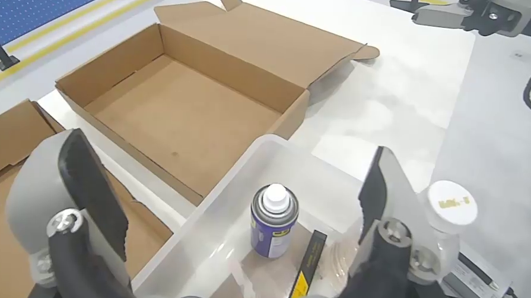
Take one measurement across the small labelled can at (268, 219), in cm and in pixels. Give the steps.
True size: about 3.6 cm
Endpoints: (251, 214), (292, 226)
Apparent size = sqrt((292 - 251)^2 + (226 - 214)^2) = 43 px
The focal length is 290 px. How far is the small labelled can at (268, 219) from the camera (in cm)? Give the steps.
Distance from the camera = focal length * true size / apparent size = 290 * 3.6 / 43 = 24.3 cm
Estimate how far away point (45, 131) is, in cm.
41.6
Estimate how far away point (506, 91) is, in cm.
150.3
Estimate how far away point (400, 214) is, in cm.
9.0
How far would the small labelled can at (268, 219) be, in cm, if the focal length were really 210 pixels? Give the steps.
Distance from the camera = focal length * true size / apparent size = 210 * 3.6 / 43 = 17.6 cm
